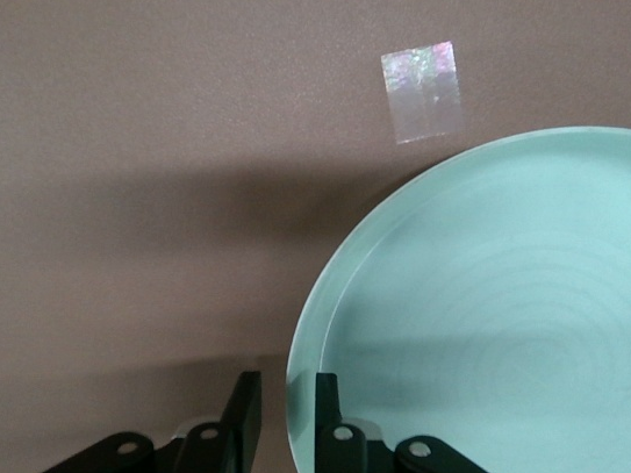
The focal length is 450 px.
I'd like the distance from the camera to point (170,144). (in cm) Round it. 15 cm
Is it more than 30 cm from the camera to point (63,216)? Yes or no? no
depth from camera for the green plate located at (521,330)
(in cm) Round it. 16 cm
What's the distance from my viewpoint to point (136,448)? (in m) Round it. 0.11 m
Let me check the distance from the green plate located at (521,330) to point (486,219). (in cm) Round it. 4 cm
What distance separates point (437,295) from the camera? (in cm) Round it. 16 cm
